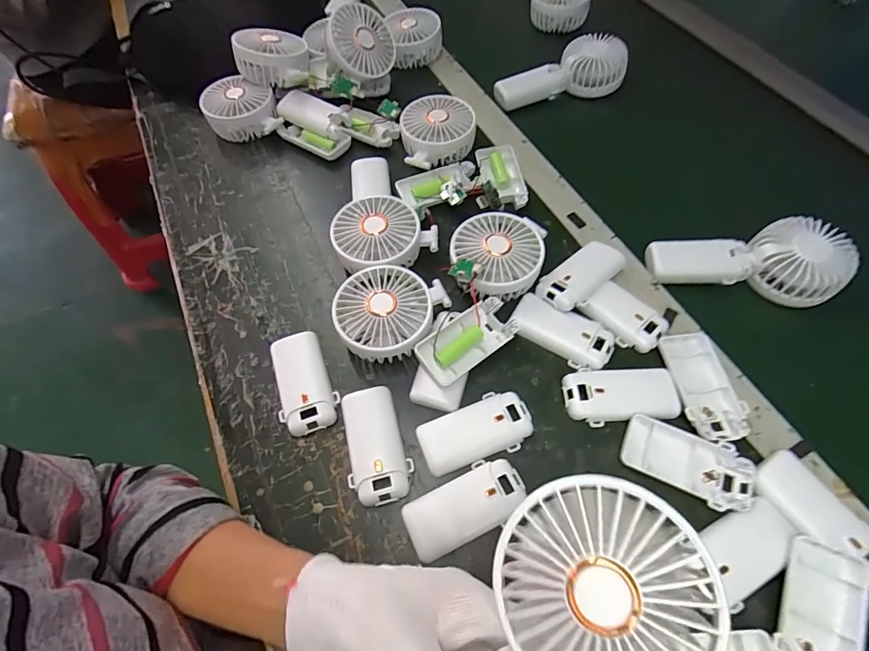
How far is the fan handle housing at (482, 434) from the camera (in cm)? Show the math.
Edge pixels: (422, 453), (529, 411)
True size ≈ 9.5 cm
Size in the image = √((529 − 422)² + (453 − 411)²) = 115 px
Focal length ≈ 430 px
Distance = focal length × true size / size in the image = 430 × 9.5 / 115 = 35.5 cm
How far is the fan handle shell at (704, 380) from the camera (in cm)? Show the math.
Edge pixels: (674, 335), (733, 441)
True size ≈ 10.4 cm
Size in the image = √((733 − 674)² + (441 − 335)²) = 121 px
Distance = focal length × true size / size in the image = 430 × 10.4 / 121 = 37.0 cm
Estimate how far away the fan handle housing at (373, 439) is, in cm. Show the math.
Edge pixels: (357, 391), (388, 503)
True size ≈ 9.6 cm
Size in the image = √((388 − 357)² + (503 − 391)²) = 116 px
Distance = focal length × true size / size in the image = 430 × 9.6 / 116 = 35.6 cm
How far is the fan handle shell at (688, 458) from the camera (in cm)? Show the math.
Edge pixels: (625, 431), (754, 494)
True size ≈ 11.3 cm
Size in the image = √((754 − 625)² + (494 − 431)²) = 144 px
Distance = focal length × true size / size in the image = 430 × 11.3 / 144 = 33.7 cm
